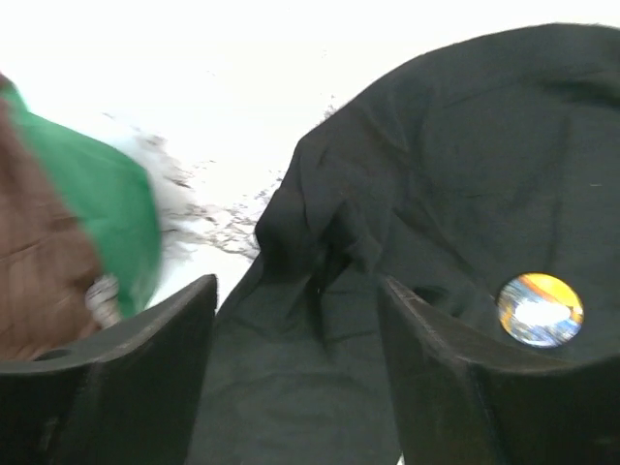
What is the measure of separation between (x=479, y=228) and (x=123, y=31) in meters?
0.245

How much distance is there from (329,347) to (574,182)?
18.1 cm

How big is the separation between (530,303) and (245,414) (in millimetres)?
206

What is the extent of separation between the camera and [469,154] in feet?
0.734

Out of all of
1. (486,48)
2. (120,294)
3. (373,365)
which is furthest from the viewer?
(373,365)

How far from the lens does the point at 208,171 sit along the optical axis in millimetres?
238

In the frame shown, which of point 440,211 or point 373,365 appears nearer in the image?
point 440,211

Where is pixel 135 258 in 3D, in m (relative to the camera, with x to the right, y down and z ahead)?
(-0.095, 0.011, 0.203)

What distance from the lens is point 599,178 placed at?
8.66 inches

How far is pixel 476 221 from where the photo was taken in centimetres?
23.1

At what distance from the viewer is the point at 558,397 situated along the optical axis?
1.74 inches

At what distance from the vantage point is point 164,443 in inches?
3.72

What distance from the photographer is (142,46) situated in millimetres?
224

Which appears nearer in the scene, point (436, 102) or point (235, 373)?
point (436, 102)

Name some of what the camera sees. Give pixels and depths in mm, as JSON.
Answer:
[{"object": "brooch", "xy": [541, 309], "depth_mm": 235}]

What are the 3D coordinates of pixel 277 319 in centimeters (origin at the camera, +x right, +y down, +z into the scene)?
(-2.3, 5.4, 24.9)

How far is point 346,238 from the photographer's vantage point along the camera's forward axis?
0.751 ft

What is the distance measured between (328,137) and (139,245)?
0.126m
